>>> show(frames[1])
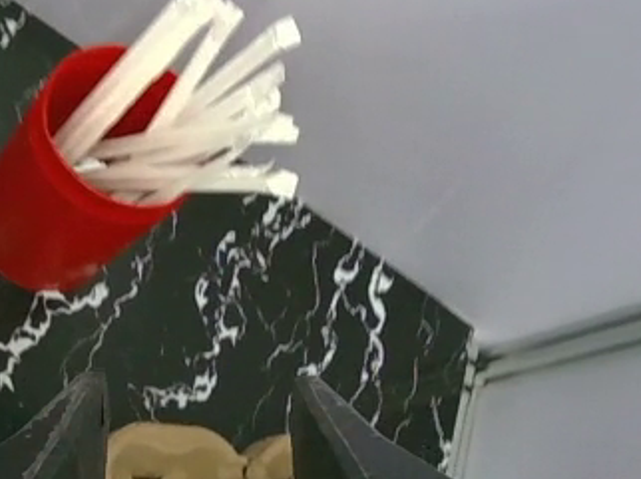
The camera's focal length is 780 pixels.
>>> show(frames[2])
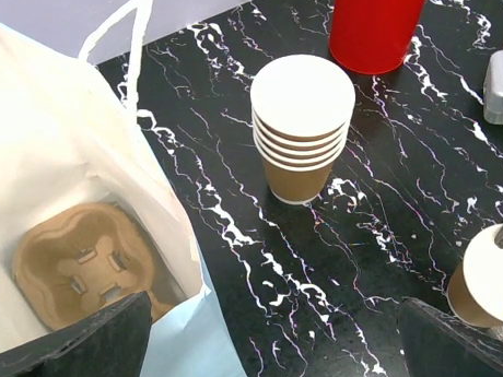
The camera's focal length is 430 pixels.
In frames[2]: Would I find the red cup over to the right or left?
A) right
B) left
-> A)
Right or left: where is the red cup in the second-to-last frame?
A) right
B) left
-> B)
